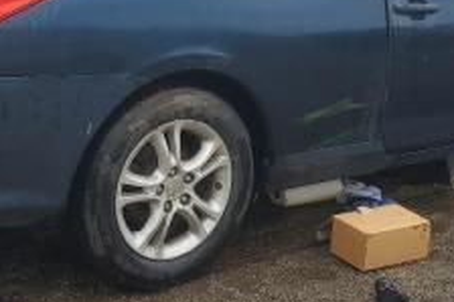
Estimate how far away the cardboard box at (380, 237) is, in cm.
400.4
